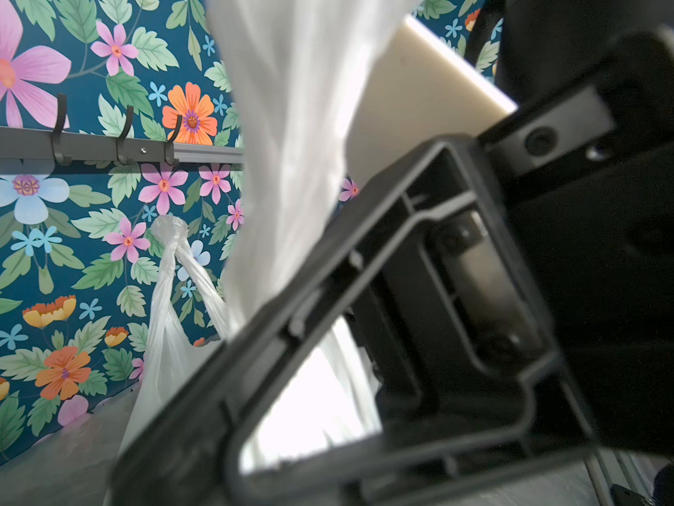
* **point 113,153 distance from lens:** 35 centimeters.
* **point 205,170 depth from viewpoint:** 53 centimeters.
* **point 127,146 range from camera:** 37 centimeters.
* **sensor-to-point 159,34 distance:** 39 centimeters.
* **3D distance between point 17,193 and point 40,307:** 15 centimeters.
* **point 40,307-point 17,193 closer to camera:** Point 17,193.
